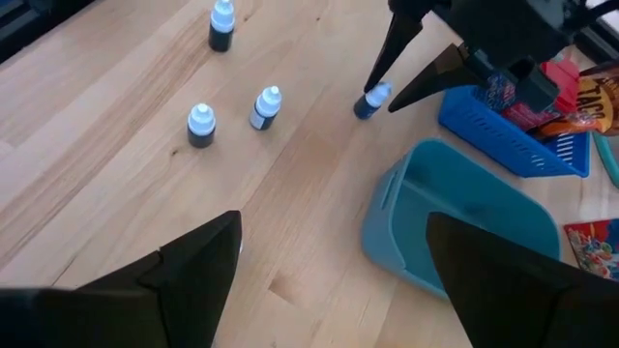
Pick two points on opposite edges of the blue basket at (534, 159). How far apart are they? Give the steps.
True size ≈ 14.9 cm
Edge pixels: (441, 109), (588, 169)
Apparent size = √((588 − 441)² + (169 − 109)²) = 159 px
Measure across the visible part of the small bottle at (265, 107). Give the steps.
True size ≈ 1.7 cm
Edge pixels: (256, 103), (277, 112)
Apparent size = √((277 − 256)² + (112 − 103)²) = 23 px
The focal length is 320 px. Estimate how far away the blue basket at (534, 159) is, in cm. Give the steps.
Distance from the camera = focal length × true size ÷ apparent size = 320 × 14.9 ÷ 159 = 30.0 cm
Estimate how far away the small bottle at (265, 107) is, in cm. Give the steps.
Distance from the camera = focal length × true size ÷ apparent size = 320 × 1.7 ÷ 23 = 23.7 cm
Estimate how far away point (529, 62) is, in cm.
22.0
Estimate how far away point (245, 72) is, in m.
0.273
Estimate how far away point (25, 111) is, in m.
0.207
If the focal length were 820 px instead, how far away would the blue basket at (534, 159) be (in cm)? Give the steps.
Distance from the camera = focal length × true size ÷ apparent size = 820 × 14.9 ÷ 159 = 76.8 cm
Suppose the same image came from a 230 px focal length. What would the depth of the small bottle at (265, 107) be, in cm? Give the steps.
Distance from the camera = focal length × true size ÷ apparent size = 230 × 1.7 ÷ 23 = 17.0 cm
